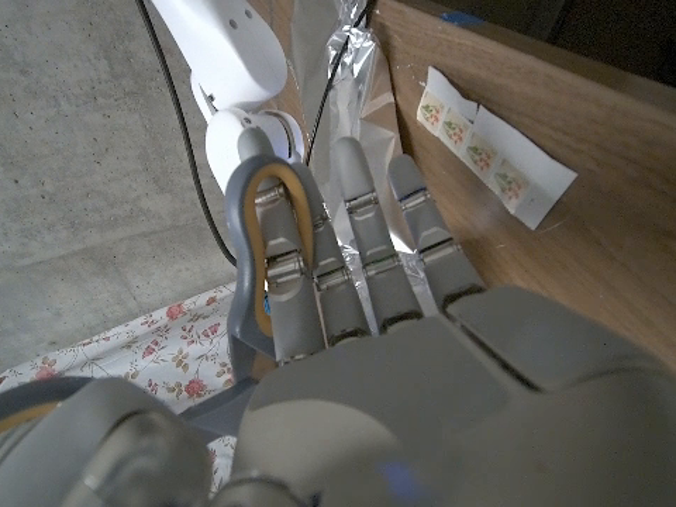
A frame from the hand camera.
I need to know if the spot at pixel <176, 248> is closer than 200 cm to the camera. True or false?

true

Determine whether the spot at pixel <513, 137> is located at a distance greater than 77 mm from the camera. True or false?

true

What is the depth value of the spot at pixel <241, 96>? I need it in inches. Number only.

11.0

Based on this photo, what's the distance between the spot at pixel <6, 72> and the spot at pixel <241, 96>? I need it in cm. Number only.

65.4

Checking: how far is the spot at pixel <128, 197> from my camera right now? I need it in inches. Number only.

31.7

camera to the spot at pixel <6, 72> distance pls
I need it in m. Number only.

0.547

